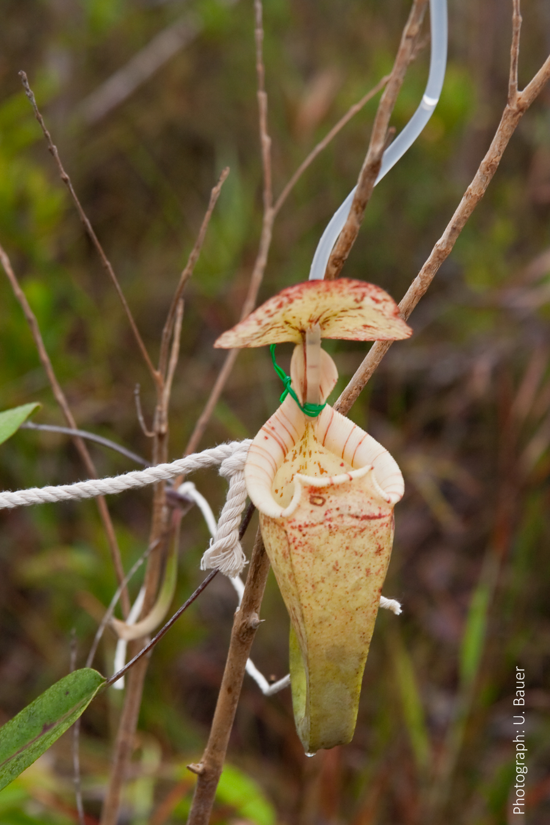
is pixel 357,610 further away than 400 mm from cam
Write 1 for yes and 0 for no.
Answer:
0
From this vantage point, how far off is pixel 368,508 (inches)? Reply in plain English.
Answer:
Seen from the camera, pixel 368,508 lies at a depth of 10.2 in.
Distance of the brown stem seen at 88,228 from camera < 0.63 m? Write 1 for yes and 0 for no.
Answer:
1
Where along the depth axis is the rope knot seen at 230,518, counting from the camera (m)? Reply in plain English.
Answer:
The z-distance from the camera to the rope knot seen at 230,518 is 0.275 m.
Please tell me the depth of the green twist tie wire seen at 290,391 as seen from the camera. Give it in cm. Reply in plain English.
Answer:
From the viewpoint of this photo, the green twist tie wire seen at 290,391 is 27.6 cm away.
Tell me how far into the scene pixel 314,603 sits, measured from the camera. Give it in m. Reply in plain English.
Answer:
Looking through the camera, pixel 314,603 is about 0.252 m away.
